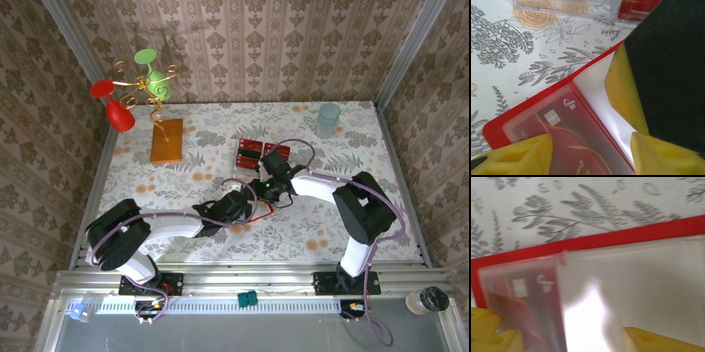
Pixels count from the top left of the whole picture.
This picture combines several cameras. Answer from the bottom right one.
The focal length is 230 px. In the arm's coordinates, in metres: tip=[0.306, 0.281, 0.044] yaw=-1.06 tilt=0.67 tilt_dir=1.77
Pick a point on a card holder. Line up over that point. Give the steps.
Card holder: at (645, 280)
Going straight down, the gripper lands at: (602, 313)
Gap right in the image ≈ 0.018 m
Gap up in the image ≈ 0.021 m
Image right, in the arm's axes = (cos(yaw), sin(yaw)) = (cos(-1.06), sin(-1.06)) = (0.489, -0.872)
Image up, in the arm's axes = (-sin(yaw), cos(yaw)) = (0.872, 0.489)
Move = gap right × image right + gap up × image up = 0.018 × (0.489, -0.872) + 0.021 × (0.872, 0.489) = (0.027, -0.005) m
Target = tip + move = (0.306, 0.281) + (0.027, -0.005) = (0.333, 0.276) m
Length of the move = √(0.027² + (-0.005)²) = 0.027 m
Lined up before moving (within 0.02 m)? 0.027 ≥ 0.02, so no
